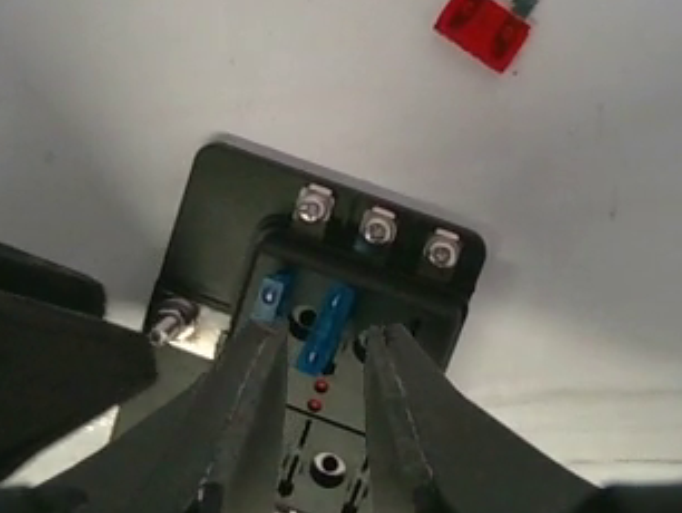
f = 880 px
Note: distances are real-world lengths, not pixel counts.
[request] Compute the norm of the vector from the spot at (121, 451) to the spot at (255, 366).
[reply] 3.2 cm.
[request] The spot at (121, 451) and the spot at (549, 393): which is further from the camera?
[a] the spot at (549, 393) [b] the spot at (121, 451)
[reply] [a]
[request] distance camera the spot at (264, 436)
[a] 6.2 cm [b] 39.9 cm [c] 21.4 cm [d] 11.5 cm
[reply] [d]
[request] Between the spot at (255, 366) and the spot at (498, 7), which is nearer the lens?
[a] the spot at (255, 366) [b] the spot at (498, 7)
[reply] [a]
